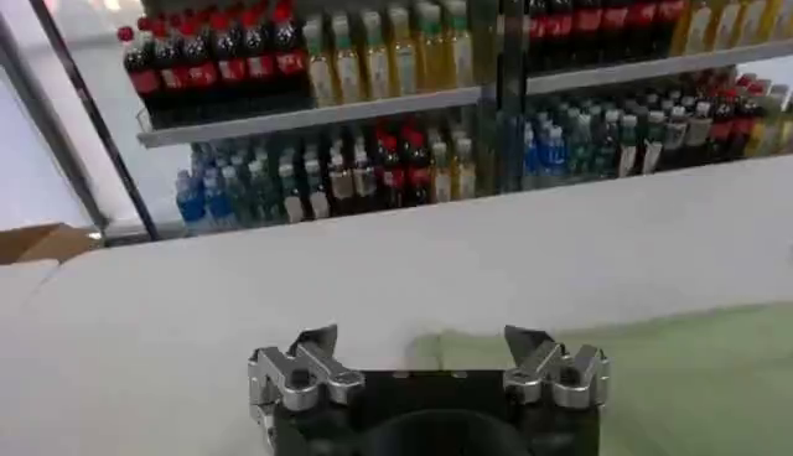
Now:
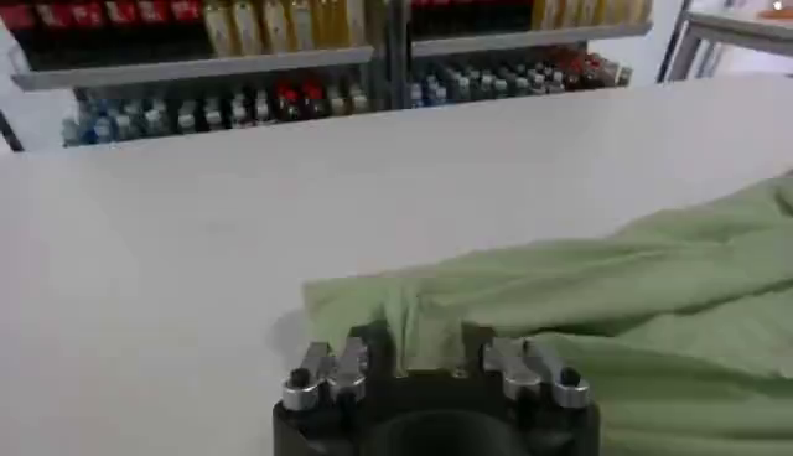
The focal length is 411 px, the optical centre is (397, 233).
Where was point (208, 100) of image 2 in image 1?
[308, 148]
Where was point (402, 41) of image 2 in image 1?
[515, 80]
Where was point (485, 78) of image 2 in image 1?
[609, 113]
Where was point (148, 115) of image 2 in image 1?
[250, 166]
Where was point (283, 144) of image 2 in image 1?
[396, 242]
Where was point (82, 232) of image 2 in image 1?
[152, 386]
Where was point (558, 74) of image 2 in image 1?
[702, 105]
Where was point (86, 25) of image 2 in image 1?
[200, 84]
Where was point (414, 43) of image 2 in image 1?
[529, 81]
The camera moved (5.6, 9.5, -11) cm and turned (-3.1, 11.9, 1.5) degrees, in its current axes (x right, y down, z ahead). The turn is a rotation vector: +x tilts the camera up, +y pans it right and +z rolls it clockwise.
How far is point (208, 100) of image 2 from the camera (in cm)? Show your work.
Match in image 1: (308, 148)
Lens distortion: small
Without the rotation = (308, 148) rotated by (3.1, -11.9, -1.5) degrees = (208, 121)
Shift in y = 121 − 100 = 21 px
Pixels from centre = 121 − 233 = -112 px
Depth = (focal length × move down − pixels from centre × move ahead) / shift = (411 × 9.5 − (-112) × (-11)) / 21 = (3904.5 − 1232) / 21 = 2672.5 / 21 = 127.3 cm
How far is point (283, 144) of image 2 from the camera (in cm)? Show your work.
Match in image 1: (396, 242)
Lens distortion: small
Without the rotation = (396, 242) rotated by (3.1, -11.9, -1.5) degrees = (309, 221)
Shift in y = 221 − 144 = 77 px
Pixels from centre = 221 − 233 = -12 px
Depth = (focal length × move down − pixels from centre × move ahead) / shift = (411 × 9.5 − (-12) × (-11)) / 77 = (3904.5 − 132) / 77 = 3772.5 / 77 = 49.0 cm
